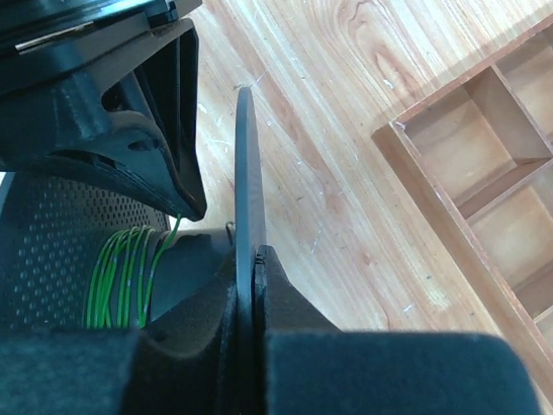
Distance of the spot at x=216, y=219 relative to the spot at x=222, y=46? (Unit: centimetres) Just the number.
14
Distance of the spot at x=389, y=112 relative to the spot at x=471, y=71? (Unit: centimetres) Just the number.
7
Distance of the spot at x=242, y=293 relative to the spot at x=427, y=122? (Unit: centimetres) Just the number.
30
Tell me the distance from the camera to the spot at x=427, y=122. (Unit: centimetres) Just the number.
35
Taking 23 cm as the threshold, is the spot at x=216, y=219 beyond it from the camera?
yes
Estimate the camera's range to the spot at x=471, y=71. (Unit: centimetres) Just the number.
31
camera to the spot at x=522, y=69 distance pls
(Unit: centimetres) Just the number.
36
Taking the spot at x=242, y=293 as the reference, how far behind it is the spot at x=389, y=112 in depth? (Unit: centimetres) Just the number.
25
